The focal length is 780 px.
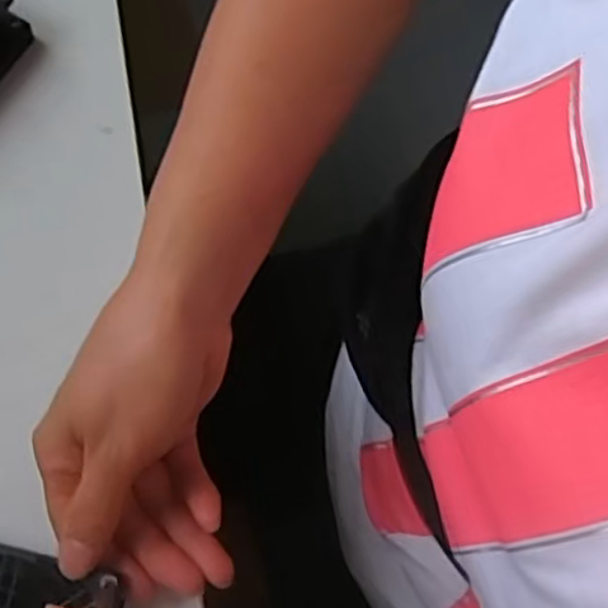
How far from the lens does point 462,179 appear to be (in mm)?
282

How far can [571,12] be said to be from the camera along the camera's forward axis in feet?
0.88

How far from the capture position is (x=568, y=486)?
10.06 inches

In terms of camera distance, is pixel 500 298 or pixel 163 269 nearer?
pixel 500 298

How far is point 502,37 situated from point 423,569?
272 millimetres

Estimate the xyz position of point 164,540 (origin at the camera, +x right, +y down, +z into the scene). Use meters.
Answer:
(-0.060, 0.102, 0.326)

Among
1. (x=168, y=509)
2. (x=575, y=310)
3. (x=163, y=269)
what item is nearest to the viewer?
(x=575, y=310)

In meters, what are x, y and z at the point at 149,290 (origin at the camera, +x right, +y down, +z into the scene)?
(-0.059, -0.005, 0.295)

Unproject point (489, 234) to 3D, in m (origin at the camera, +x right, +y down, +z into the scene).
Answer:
(0.060, -0.022, 0.268)

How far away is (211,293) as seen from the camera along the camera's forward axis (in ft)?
1.02

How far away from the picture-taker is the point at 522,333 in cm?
26.2

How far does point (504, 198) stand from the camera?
0.27 metres

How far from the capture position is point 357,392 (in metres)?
0.48

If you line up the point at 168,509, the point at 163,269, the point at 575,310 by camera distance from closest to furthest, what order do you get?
the point at 575,310
the point at 163,269
the point at 168,509

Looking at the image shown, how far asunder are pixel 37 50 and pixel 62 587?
284 millimetres

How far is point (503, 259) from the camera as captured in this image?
264 millimetres

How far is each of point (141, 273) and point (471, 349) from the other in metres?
0.13

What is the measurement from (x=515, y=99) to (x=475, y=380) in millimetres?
95

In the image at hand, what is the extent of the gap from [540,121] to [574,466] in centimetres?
11.2

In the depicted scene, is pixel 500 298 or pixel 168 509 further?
pixel 168 509

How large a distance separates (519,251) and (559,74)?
0.06m

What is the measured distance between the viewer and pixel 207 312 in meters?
0.31
